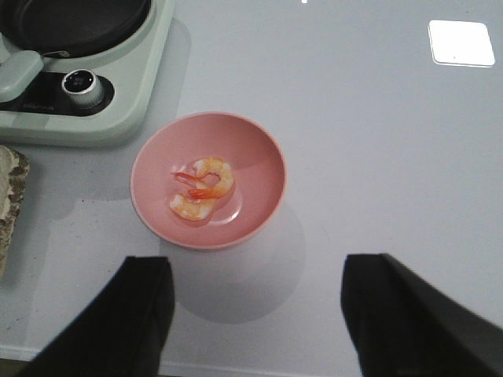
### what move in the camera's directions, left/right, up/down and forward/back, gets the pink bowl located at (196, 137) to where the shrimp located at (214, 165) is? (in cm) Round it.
right by 2, down by 3, forward by 1

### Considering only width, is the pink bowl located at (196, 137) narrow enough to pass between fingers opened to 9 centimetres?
No.

